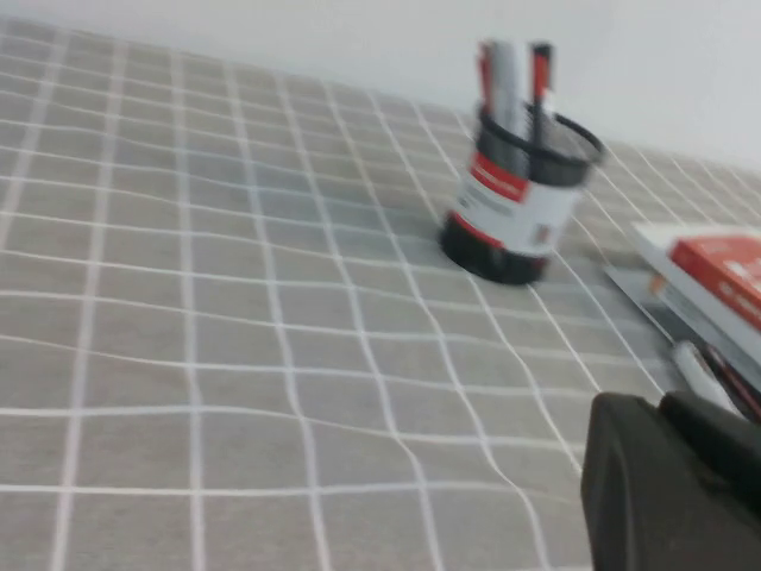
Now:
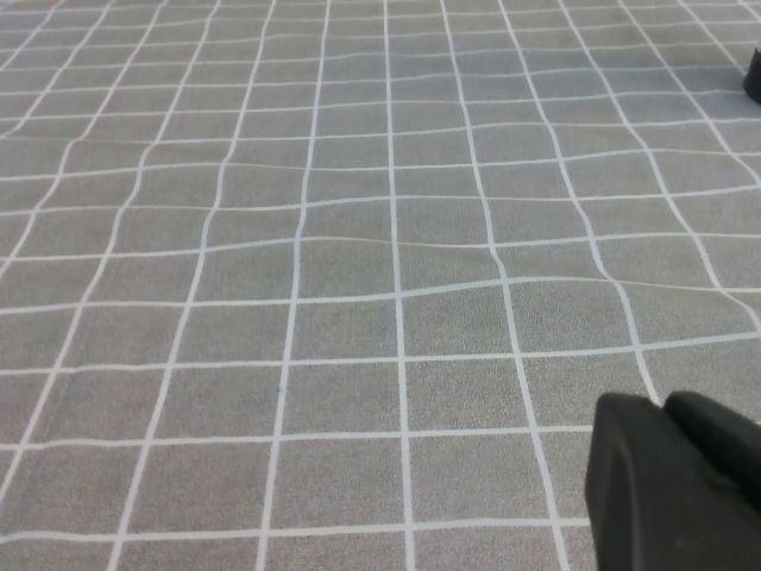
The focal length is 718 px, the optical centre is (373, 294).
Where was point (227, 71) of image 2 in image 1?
out of view
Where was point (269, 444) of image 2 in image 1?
out of view
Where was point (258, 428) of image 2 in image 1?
out of view
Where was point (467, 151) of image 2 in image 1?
[182, 259]
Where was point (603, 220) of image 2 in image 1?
[302, 352]
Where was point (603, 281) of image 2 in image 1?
[293, 417]
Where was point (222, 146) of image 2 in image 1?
out of view
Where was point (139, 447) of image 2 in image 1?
out of view
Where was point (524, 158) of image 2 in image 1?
[238, 276]
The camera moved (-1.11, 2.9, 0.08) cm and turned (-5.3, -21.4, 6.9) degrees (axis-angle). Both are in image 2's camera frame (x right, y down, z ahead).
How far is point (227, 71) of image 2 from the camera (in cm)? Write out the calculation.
Same point in image 1: out of view, so can't triangulate
Estimated depth ≈ 52.4 cm
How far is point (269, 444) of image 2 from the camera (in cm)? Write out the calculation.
Same point in image 1: out of view, so can't triangulate
Estimated depth ≈ 27.2 cm
